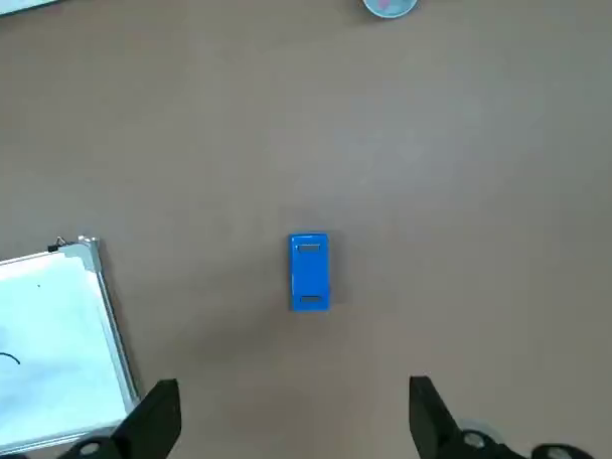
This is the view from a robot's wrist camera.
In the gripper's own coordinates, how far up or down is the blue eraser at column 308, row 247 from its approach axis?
0.5 cm up.
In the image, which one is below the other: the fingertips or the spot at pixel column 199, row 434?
The spot at pixel column 199, row 434.
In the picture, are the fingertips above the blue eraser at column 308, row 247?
No.
